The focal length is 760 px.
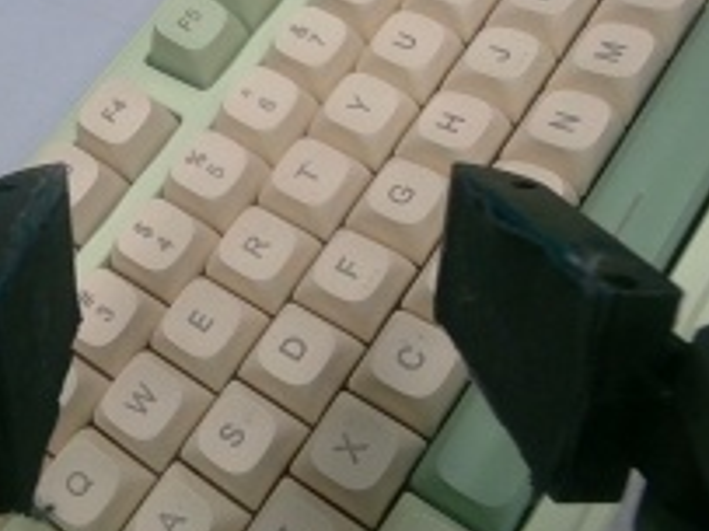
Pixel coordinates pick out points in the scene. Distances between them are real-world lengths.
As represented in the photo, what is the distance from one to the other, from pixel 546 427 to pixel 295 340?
6.1 centimetres

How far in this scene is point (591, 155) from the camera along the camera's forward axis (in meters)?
0.153

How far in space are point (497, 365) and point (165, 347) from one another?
0.070m

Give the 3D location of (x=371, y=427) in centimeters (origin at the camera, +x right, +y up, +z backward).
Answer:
(0.2, -2.8, -13.2)

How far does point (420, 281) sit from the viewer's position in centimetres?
14.6

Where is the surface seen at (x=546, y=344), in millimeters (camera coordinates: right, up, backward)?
(21, -9, -89)

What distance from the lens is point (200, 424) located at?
13.6 centimetres

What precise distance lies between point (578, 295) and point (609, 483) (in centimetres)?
2.2

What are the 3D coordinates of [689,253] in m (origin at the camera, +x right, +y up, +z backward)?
(0.059, 0.002, -0.149)

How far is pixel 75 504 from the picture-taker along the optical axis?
0.130 metres

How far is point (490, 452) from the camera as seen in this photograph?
130 mm

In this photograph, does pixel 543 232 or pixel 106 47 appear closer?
pixel 543 232

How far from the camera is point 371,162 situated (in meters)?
0.160

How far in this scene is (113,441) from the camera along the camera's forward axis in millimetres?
139

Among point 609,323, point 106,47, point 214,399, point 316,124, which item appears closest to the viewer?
point 609,323

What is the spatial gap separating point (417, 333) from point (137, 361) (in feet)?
0.174

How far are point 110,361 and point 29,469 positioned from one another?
65 mm

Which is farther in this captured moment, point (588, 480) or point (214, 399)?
point (214, 399)

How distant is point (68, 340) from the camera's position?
9.7cm

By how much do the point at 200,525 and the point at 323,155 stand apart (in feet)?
0.251

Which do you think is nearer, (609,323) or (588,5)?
(609,323)

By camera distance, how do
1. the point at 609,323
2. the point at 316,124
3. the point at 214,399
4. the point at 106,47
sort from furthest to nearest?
1. the point at 106,47
2. the point at 316,124
3. the point at 214,399
4. the point at 609,323

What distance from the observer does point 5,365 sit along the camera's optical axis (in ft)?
0.239
